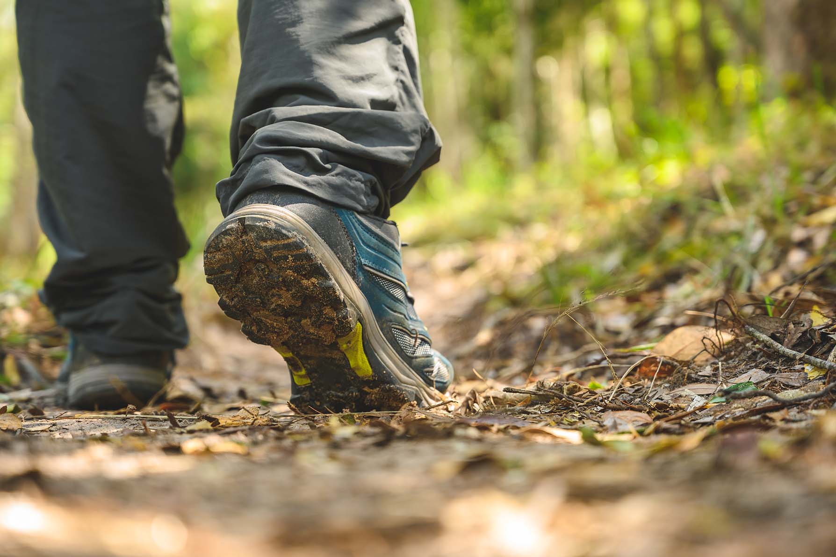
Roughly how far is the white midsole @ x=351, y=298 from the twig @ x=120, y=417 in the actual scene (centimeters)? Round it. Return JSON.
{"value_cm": 23}
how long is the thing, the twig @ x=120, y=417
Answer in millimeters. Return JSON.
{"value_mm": 132}
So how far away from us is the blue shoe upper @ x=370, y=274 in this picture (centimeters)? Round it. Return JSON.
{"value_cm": 75}
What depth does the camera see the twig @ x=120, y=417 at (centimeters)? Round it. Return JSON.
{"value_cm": 76}
